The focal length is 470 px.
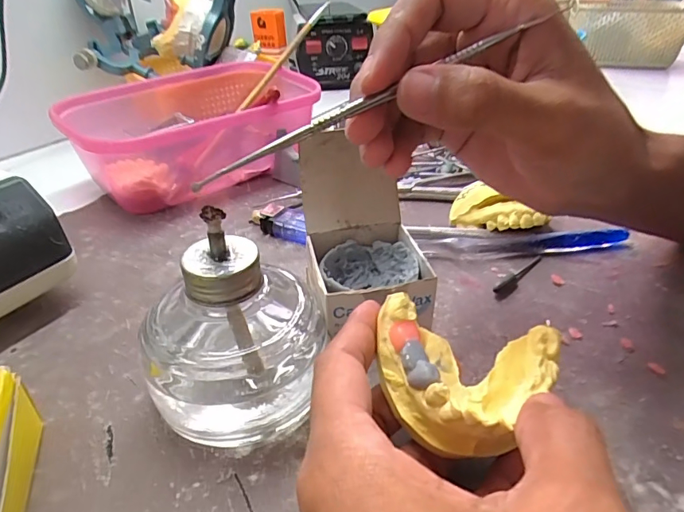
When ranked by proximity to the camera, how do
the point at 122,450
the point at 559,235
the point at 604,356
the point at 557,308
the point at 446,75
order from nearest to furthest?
1. the point at 446,75
2. the point at 122,450
3. the point at 604,356
4. the point at 557,308
5. the point at 559,235

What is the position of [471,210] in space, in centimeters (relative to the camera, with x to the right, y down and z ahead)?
(8.3, -2.9, 30.1)

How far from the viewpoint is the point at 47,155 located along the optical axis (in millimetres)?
472

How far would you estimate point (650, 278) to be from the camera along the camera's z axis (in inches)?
10.80

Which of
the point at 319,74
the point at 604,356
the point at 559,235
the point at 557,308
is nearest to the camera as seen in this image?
the point at 604,356

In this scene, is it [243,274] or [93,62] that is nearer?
[243,274]

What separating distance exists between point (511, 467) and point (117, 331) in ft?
0.638

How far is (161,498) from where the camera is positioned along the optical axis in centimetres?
16.8

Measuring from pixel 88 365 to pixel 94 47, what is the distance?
34.3cm

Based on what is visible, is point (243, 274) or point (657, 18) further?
point (657, 18)

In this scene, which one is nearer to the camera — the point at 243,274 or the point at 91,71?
the point at 243,274

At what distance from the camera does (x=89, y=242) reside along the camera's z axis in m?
0.313

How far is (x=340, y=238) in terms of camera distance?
10.01 inches

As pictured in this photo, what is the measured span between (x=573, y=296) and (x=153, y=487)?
225 mm

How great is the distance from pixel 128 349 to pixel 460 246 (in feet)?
0.643

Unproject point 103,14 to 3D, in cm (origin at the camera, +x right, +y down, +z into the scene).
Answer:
(-22.9, -23.3, 45.3)

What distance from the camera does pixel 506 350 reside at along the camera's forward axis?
17.6 centimetres

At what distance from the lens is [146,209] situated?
346 millimetres

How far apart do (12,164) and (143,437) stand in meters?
0.402

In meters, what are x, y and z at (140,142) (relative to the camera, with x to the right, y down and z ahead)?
(-0.131, -0.073, 0.304)

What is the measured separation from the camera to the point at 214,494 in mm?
169

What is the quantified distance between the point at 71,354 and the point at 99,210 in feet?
0.513

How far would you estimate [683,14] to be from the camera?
0.672 m
